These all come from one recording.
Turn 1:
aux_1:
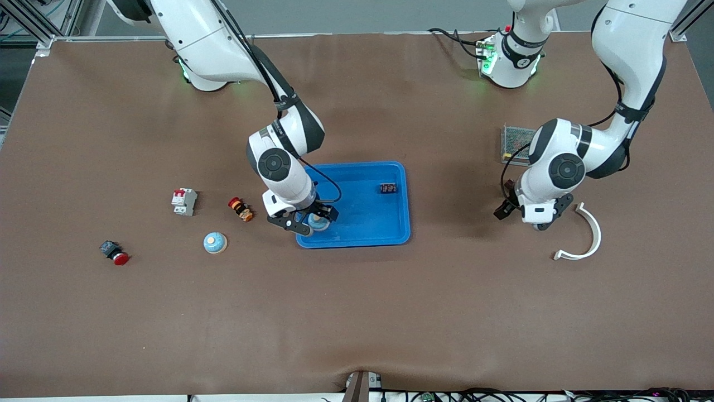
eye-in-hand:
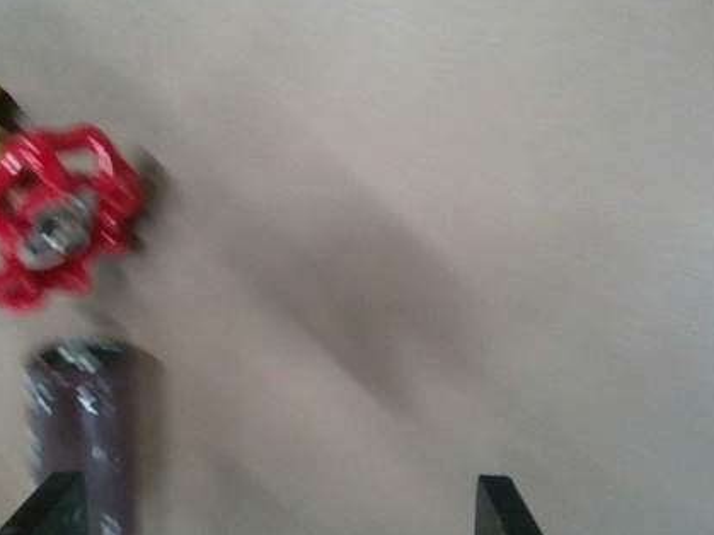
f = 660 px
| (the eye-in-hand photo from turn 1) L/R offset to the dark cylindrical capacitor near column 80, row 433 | left 5.8 cm |
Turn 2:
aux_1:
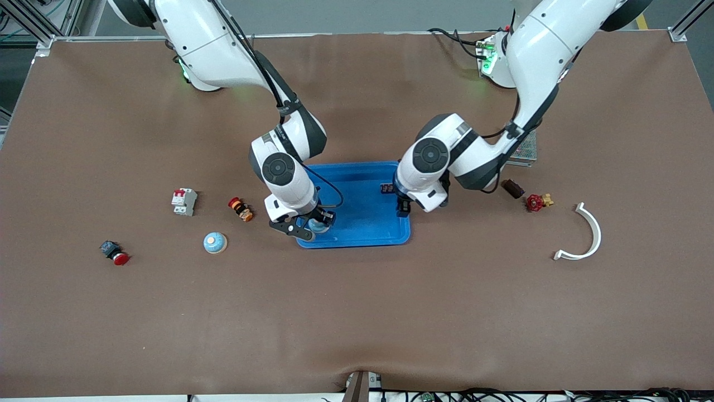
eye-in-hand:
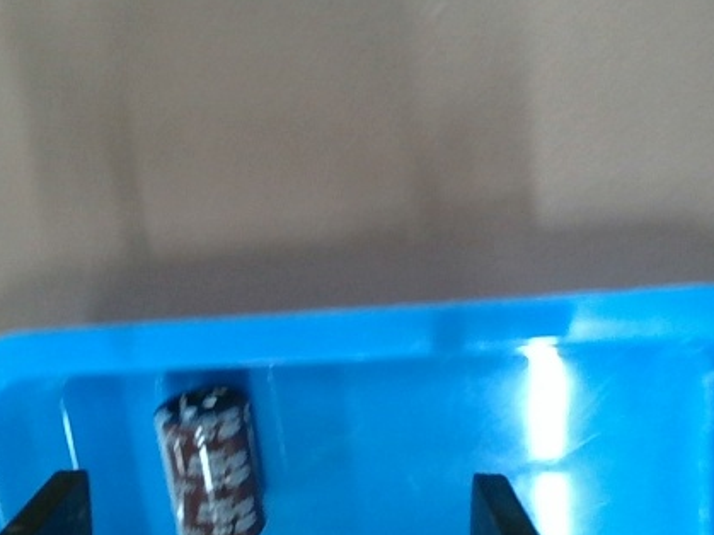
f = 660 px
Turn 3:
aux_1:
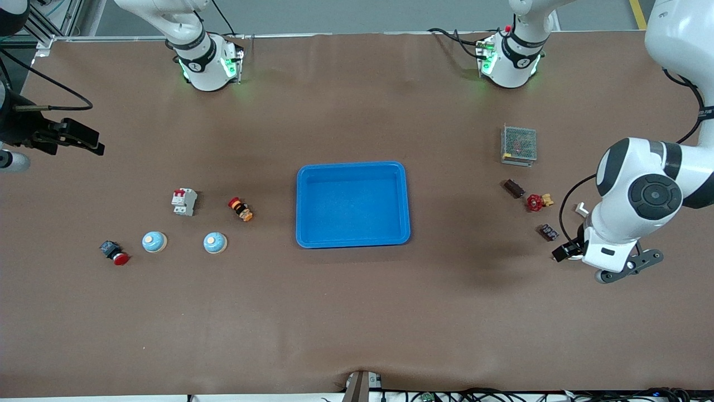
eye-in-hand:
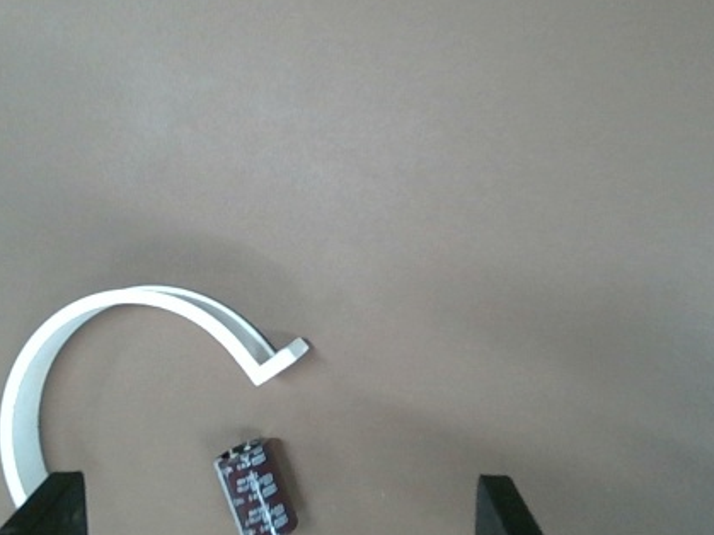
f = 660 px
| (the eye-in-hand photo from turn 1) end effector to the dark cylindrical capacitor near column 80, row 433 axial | 2.2 cm |
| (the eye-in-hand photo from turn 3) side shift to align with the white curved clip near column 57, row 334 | left 13.2 cm |
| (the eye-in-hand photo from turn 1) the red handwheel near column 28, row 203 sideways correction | left 5.6 cm |
